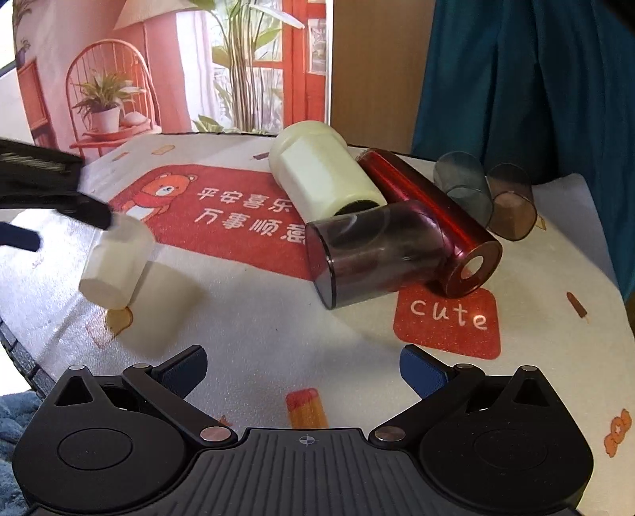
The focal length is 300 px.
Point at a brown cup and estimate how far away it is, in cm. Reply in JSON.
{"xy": [512, 206], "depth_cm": 26.3}
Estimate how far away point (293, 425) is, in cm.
16.2
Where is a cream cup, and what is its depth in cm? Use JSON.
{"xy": [325, 175], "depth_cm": 24.0}
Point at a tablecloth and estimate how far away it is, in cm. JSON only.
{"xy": [257, 318], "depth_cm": 21.9}
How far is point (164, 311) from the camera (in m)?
0.22
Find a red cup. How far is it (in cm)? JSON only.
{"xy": [459, 226], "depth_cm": 20.6}
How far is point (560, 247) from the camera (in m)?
0.28
